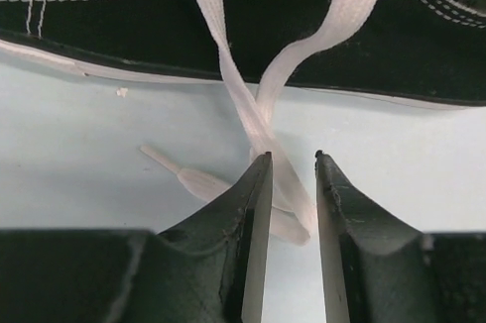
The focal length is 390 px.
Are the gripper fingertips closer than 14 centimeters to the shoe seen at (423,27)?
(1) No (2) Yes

(2) Yes

